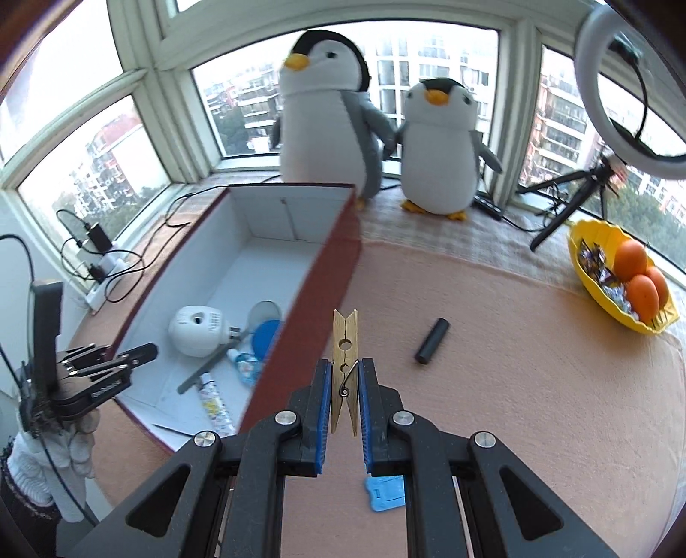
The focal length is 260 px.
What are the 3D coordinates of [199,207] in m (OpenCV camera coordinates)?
(-0.326, -0.205, 0.506)

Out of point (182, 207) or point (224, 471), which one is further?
point (182, 207)

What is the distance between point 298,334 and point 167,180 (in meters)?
0.668

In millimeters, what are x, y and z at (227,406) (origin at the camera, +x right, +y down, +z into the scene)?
(-128, 118, 254)

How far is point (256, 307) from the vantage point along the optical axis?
299 millimetres

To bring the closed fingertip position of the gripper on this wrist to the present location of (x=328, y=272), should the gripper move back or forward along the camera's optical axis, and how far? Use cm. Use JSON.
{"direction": "forward", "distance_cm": 11.7}

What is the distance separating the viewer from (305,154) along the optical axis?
36.1 cm

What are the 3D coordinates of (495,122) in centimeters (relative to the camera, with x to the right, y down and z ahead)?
(23.9, -27.6, 29.8)

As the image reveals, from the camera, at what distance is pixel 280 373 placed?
0.190 metres

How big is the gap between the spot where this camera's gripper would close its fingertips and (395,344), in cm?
15.8

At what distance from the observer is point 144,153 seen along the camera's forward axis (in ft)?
1.489

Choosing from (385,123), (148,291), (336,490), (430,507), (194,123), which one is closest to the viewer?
(430,507)

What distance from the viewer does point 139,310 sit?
0.227 metres

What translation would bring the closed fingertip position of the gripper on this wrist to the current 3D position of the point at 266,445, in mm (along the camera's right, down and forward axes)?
(-23, 4, -66)

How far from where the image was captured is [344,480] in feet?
0.667

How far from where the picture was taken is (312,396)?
0.091m

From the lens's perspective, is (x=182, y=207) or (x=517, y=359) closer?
(x=517, y=359)

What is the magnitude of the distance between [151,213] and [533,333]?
0.797 metres

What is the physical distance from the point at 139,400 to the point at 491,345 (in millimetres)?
416

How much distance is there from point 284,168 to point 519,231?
0.402 metres

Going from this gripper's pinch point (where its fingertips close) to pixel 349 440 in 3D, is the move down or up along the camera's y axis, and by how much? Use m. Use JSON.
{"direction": "down", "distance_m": 0.098}

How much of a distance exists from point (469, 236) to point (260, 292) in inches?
12.25

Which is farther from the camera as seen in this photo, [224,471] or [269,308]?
[269,308]

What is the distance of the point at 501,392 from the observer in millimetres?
229

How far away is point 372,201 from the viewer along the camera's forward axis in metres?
0.427

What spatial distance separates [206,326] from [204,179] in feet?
1.737

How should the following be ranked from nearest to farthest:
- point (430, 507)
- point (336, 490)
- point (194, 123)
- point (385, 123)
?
point (430, 507) → point (336, 490) → point (385, 123) → point (194, 123)
